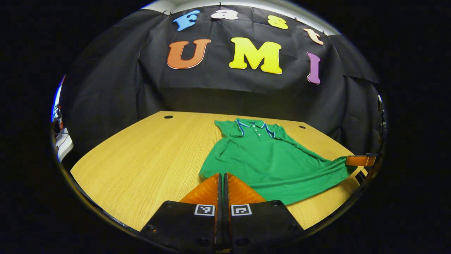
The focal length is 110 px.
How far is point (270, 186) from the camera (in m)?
0.189
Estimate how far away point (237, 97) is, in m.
0.650
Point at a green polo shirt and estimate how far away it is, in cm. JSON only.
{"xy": [289, 174], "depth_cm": 21.9}
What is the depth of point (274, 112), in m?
0.683
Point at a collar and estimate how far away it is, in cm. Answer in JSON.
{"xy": [259, 124], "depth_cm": 52.6}
